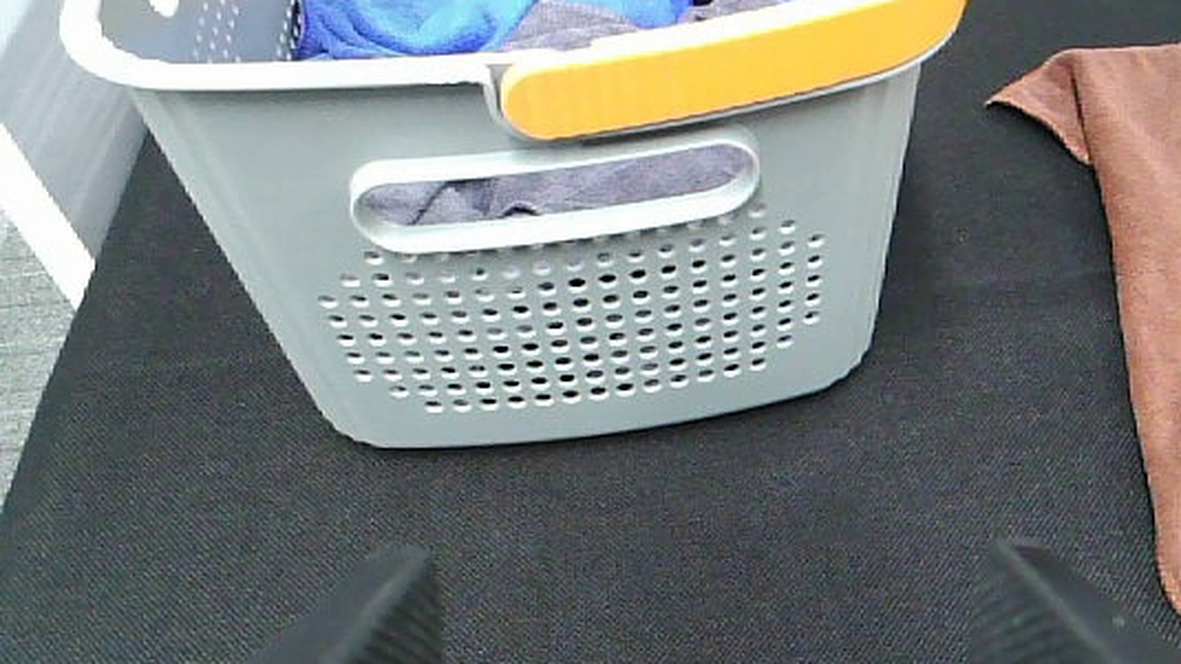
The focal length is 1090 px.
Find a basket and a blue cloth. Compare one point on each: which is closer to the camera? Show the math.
Basket: at (722, 298), depth ≈ 38.0 cm
Blue cloth: at (356, 16), depth ≈ 49.0 cm
Depths: 38.0 < 49.0
Answer: basket
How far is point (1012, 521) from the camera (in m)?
0.403
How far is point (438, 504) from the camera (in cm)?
41.8
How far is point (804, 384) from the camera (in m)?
0.430
